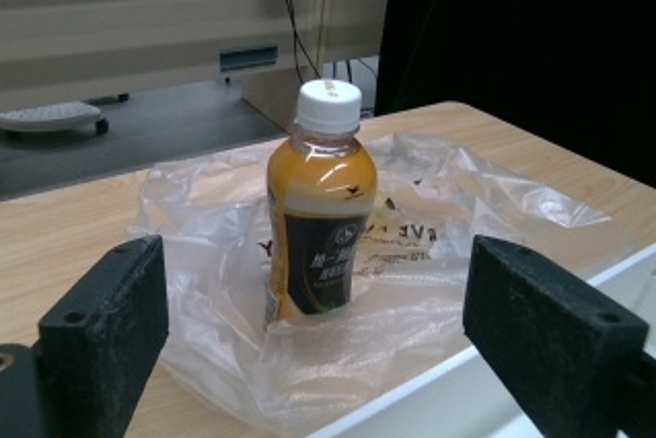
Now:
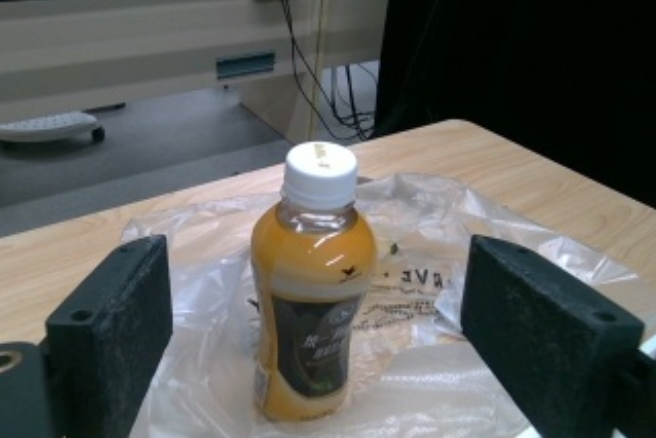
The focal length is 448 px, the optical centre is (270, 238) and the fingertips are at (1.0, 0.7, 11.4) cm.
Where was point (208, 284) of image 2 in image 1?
[225, 222]
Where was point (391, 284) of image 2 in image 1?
[389, 239]
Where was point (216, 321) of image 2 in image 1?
[234, 245]
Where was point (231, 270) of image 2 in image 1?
[245, 211]
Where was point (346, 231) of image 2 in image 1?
[351, 156]
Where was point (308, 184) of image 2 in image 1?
[318, 110]
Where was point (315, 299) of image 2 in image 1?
[324, 215]
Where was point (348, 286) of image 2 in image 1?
[352, 205]
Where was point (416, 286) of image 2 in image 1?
[412, 240]
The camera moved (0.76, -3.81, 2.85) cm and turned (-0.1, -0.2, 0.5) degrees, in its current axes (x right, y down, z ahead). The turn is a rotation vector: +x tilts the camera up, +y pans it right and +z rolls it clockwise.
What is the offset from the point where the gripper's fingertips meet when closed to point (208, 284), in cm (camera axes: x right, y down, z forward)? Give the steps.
In image 1: (225, 222)
Lens distortion: small
Corrected for the turn = (225, 222) rotated by (0.1, 0.2, -0.5) degrees = (226, 222)
Shift in y = 222 - 284 = -62 px
Pixels from centre = 222 - 238 = -16 px
Depth = (focal length * move down - pixels from centre * move ahead) / shift = (448 * (-3.81) - (-16) * 2.85) / (-62) = (-1706.88 - (-45.6)) / (-62) = -1661.28 / (-62) = 26.8 cm
Right of the camera = (x - centre x) * depth / focal length = (208 - 270) * 26.8 / 448 = -3.7 cm
Down from the camera = (y - centre y) * depth / focal length = (284 - 238) * 26.8 / 448 = 2.8 cm
From the fingertips = (right, down, depth) - fingertips = (-3.7, 2.8, 26.8) - (1.0, 0.7, 11.4) = (-4.7, 2.1, 15.4) cm
Between the fingers? no
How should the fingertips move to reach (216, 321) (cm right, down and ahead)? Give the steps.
In image 1: (234, 245)
Lens distortion: small
Corrected for the turn = (234, 245) rotated by (0.1, 0.2, -0.5) degrees = (236, 245)
Shift in y = 245 - 321 = -76 px
Pixels from centre = 245 - 238 = 7 px
Depth = (focal length * move down - pixels from centre * move ahead) / shift = (448 * (-3.81) - 7 * 2.85) / (-76) = (-1706.88 - 19.95) / (-76) = -1726.83 / (-76) = 22.7 cm
Right of the camera = (x - centre x) * depth / focal length = (216 - 270) * 22.7 / 448 = -2.7 cm
Down from the camera = (y - centre y) * depth / focal length = (321 - 238) * 22.7 / 448 = 4.2 cm
From the fingertips = (right, down, depth) - fingertips = (-2.7, 4.2, 22.7) - (1.0, 0.7, 11.4) = (-3.7, 3.5, 11.3) cm
Between the fingers? no
